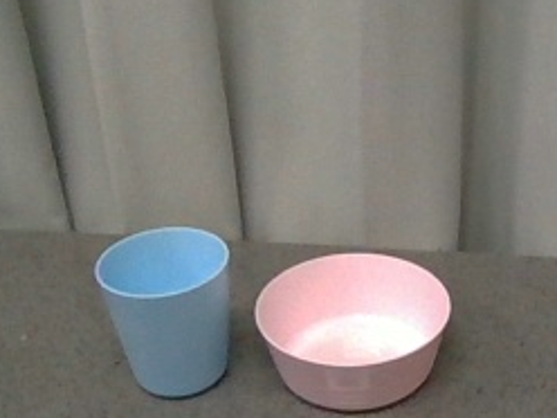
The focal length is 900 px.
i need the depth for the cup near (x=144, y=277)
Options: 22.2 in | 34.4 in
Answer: 22.2 in
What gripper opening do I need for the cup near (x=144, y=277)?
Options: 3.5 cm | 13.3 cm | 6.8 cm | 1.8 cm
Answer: 6.8 cm
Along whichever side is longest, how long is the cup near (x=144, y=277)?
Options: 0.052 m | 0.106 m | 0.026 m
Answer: 0.106 m
